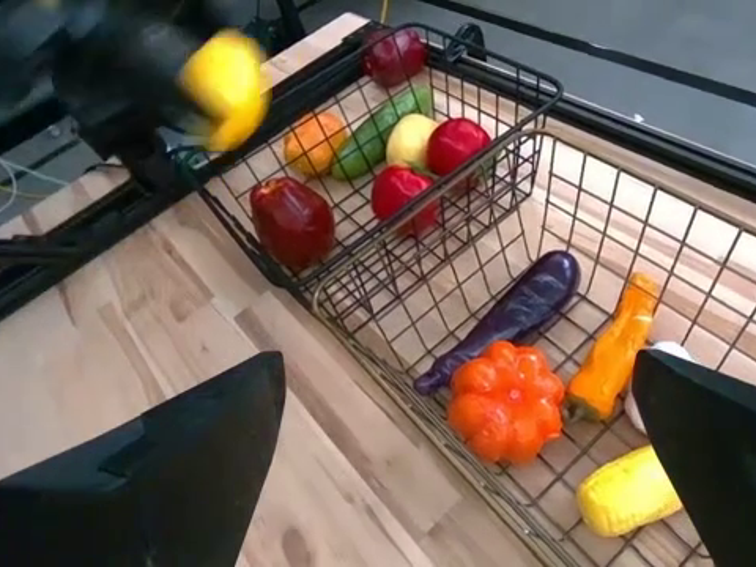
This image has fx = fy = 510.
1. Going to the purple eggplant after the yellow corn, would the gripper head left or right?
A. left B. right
A
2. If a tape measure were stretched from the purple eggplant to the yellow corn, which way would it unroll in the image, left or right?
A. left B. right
B
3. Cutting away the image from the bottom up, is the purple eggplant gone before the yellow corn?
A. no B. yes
A
